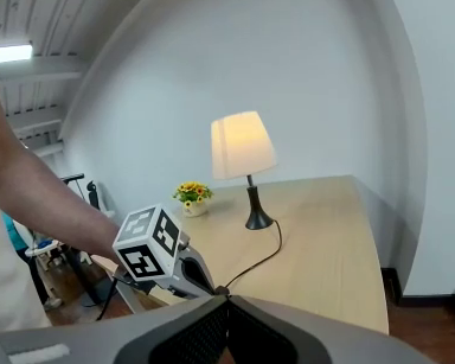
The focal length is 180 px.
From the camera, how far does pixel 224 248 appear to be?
49.3 cm

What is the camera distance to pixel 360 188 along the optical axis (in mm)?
852

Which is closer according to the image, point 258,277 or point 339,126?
point 258,277

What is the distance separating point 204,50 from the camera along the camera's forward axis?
1.114m

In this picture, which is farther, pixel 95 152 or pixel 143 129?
pixel 95 152

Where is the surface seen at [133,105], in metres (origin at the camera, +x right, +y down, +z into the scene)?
(-0.911, -0.770, 1.611)

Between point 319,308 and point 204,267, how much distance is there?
211mm

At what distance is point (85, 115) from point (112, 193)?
1.239m

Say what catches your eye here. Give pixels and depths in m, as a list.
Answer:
- shade (242, 145): 0.474 m

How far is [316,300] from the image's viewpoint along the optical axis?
0.772 ft

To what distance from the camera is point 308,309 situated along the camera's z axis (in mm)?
222

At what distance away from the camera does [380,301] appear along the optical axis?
0.183 meters

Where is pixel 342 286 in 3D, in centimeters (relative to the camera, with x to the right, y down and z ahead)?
(20.3, 17.6, 24.4)

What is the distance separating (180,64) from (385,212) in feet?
5.484

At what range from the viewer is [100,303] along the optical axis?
122.4cm

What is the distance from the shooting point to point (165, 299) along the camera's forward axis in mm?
328

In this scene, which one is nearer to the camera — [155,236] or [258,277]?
[155,236]

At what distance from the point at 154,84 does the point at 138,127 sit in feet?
1.498
